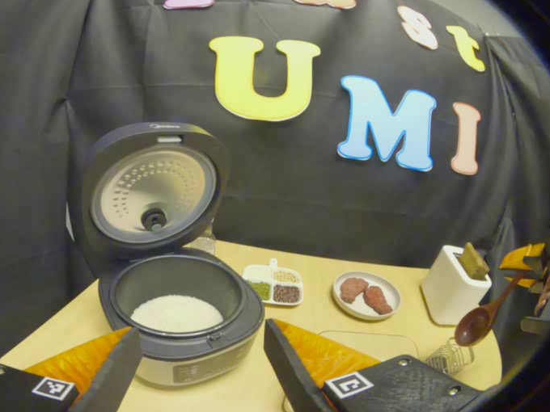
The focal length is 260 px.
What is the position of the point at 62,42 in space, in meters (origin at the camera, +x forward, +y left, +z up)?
(0.530, 0.728, 0.739)

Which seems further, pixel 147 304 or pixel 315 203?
pixel 315 203

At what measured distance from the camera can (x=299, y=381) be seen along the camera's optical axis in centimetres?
8.3

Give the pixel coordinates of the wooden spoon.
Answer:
[479,317]

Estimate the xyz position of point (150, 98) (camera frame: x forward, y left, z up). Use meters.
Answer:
(0.734, 0.398, 0.424)

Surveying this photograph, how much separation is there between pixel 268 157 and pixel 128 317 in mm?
668

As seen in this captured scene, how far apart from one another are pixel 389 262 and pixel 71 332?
3.552 feet

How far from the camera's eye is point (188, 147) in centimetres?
33.0

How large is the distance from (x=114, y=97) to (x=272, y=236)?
32.05 inches

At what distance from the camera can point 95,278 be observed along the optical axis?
92.9 centimetres

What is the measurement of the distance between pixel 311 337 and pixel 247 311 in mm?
269

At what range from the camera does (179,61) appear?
0.694 meters

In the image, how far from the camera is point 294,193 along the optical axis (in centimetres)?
87.1

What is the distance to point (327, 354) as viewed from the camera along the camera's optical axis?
104mm

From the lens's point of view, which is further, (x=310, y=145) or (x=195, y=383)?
(x=310, y=145)

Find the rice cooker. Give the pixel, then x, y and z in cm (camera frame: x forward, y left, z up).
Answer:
(179,313), at (43.6, 17.2, -24.0)

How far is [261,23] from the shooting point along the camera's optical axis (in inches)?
25.94

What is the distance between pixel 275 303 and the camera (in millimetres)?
601

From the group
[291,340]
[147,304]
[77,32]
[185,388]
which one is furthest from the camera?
[77,32]
